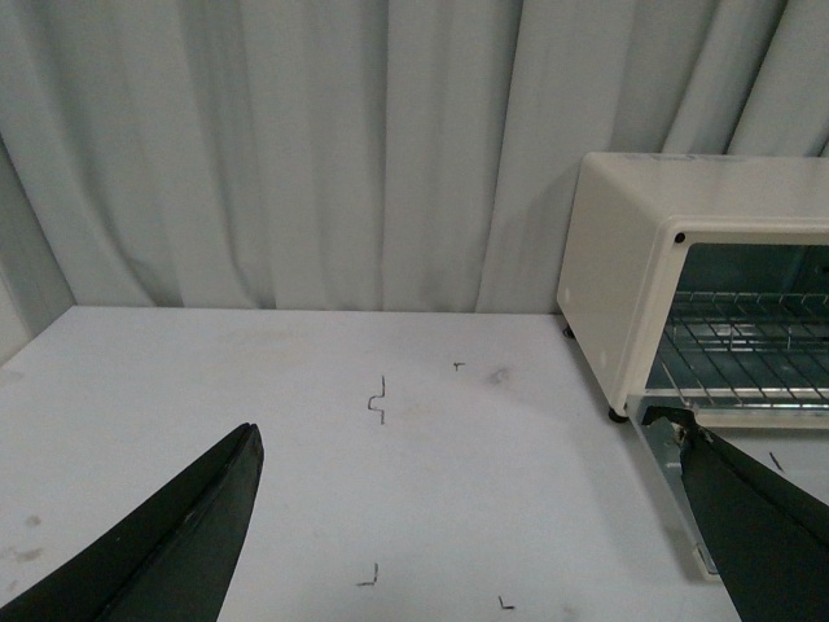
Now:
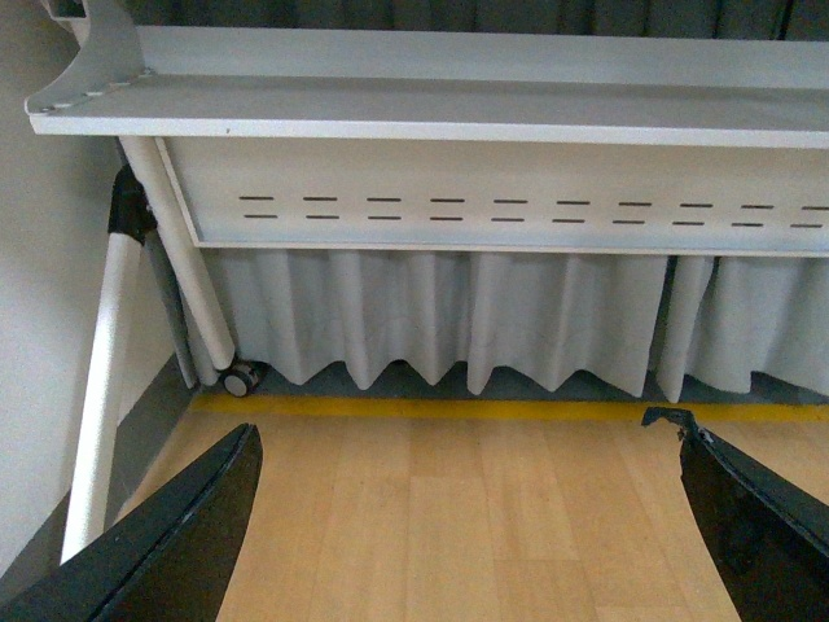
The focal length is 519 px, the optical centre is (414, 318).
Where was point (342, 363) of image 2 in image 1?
hidden
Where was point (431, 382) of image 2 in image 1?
hidden
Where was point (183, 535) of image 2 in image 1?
on the gripper
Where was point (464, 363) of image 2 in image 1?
hidden
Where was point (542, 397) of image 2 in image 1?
hidden
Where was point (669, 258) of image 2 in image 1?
hidden
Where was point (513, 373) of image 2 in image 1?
hidden
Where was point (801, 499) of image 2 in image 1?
on the gripper
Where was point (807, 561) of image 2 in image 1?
on the gripper
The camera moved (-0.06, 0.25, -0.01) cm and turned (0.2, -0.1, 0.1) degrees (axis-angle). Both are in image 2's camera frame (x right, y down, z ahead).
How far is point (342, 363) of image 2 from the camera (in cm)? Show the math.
Match in image 1: hidden, so can't triangulate
Depth ≈ 99.7 cm
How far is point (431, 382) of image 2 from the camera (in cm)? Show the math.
Match in image 1: hidden, so can't triangulate
Depth ≈ 94.7 cm
